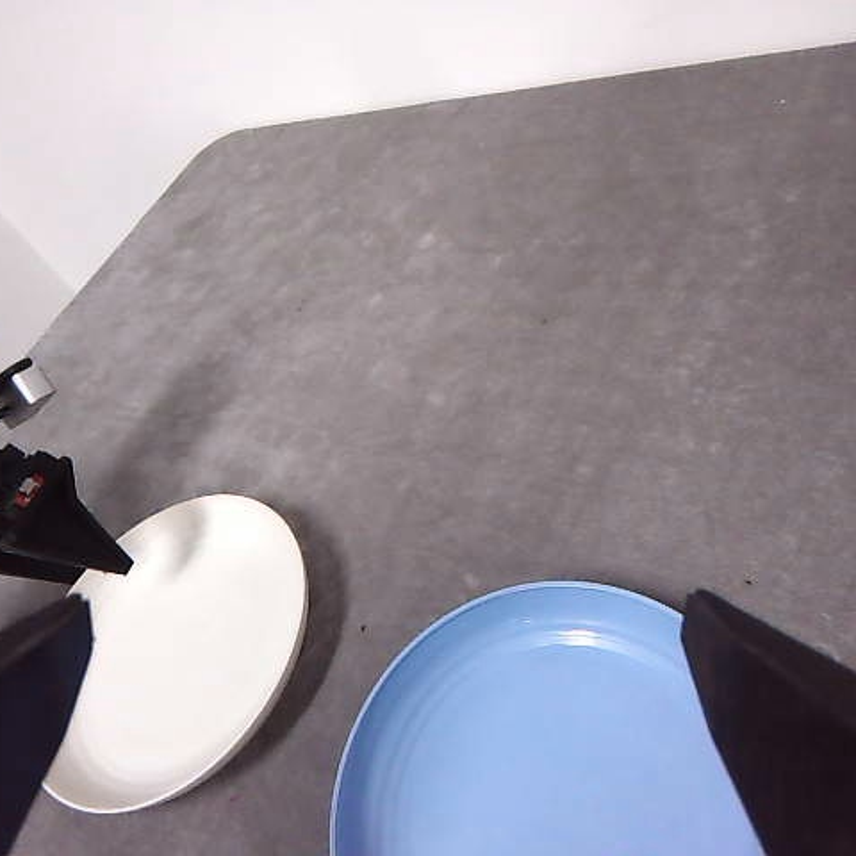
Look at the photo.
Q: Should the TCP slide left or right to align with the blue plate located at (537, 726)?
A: Right, that's it.
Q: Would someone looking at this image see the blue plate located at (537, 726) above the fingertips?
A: No.
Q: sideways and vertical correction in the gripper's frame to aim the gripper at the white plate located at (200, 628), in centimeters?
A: It's 11.8 centimeters left and 23.2 centimeters down.
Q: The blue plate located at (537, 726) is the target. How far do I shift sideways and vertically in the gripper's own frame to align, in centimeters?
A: Shift 7.0 centimeters right and 19.8 centimeters down.
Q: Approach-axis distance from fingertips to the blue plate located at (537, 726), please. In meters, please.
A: Estimated 0.198 meters.
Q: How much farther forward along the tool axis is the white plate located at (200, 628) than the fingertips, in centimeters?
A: Roughly 32.4 centimeters ahead of the tips.
